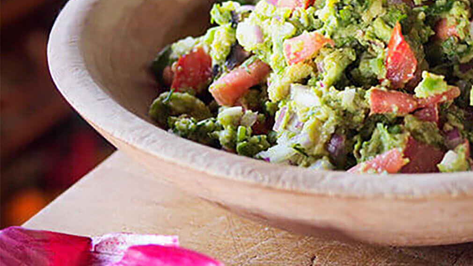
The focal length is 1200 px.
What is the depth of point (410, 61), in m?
0.357
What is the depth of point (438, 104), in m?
0.356
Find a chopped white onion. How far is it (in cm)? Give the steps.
Position in the image: (278, 154)
Endpoints: (256, 155), (297, 152)
Apparent span = sqrt((297 - 256)**2 + (155 - 152)**2) = 41 px
Real span ~ 1.2 cm
Depth = focal length * real span / apparent span = 1200 * 1.2 / 41 = 35.1 cm
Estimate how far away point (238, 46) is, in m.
0.396
